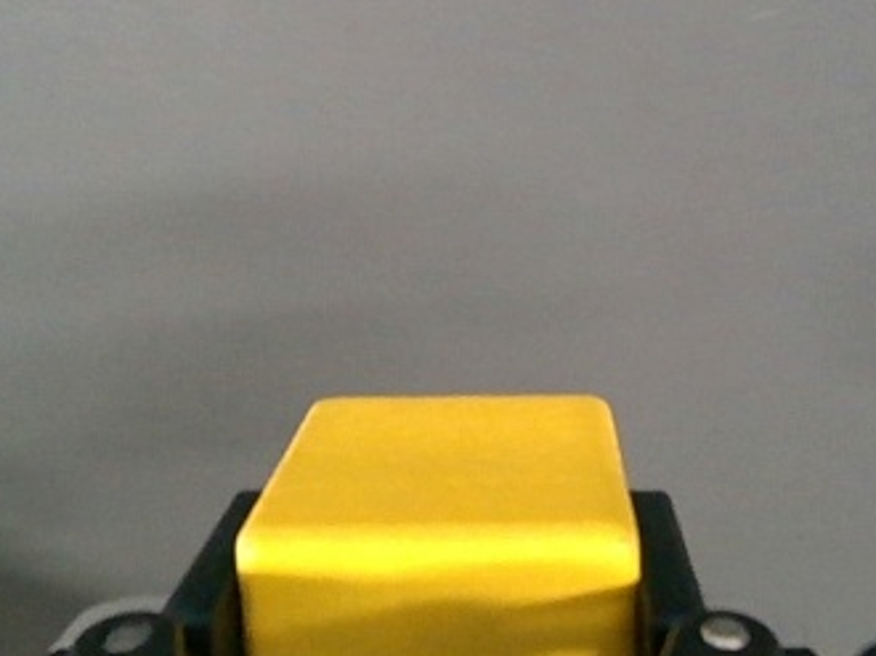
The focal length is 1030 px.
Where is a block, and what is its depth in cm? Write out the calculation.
Position in the image: (434, 548)
Edge pixels: (245, 612), (635, 612)
Size in the image = 635 - 245 = 390 px
Physical size ≈ 5.0 cm
Depth = focal length * physical size / size in the image = 1030 * 5.0 / 390 = 13.2 cm
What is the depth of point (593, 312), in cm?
43.4
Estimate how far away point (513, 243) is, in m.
0.430
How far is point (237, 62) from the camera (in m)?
0.421
